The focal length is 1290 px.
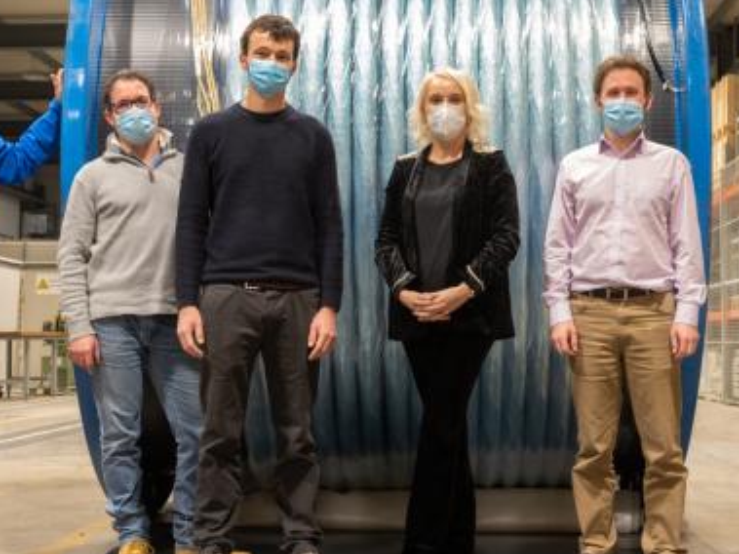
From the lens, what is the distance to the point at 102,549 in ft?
16.5

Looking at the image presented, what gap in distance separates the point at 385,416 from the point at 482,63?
140 centimetres

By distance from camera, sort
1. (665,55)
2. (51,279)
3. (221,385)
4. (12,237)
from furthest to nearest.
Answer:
(12,237), (51,279), (665,55), (221,385)

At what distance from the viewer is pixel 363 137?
4728 mm

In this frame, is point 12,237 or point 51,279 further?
point 12,237

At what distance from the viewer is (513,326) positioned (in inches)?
174

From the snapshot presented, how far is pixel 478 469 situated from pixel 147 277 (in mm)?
1602

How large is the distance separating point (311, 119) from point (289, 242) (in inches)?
17.0

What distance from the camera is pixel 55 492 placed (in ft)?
22.7

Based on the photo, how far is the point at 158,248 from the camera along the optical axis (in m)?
4.37

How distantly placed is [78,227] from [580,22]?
2007 mm

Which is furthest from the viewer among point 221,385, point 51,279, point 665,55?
point 51,279

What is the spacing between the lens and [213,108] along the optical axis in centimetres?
485

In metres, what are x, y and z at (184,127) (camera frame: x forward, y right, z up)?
(4.95, -0.71, 0.57)

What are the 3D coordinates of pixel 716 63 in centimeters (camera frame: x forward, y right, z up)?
(2053, 561, 345)

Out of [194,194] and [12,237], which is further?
[12,237]

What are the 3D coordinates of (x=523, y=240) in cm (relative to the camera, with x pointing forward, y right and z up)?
(475, 57, 13)

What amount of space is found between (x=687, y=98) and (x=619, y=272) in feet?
3.18

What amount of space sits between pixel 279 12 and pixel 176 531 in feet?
6.42

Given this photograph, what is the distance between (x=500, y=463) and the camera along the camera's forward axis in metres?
5.09

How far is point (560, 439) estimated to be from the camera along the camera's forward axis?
5016 millimetres

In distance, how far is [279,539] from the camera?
16.5 ft

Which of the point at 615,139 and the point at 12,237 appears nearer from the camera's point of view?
the point at 615,139
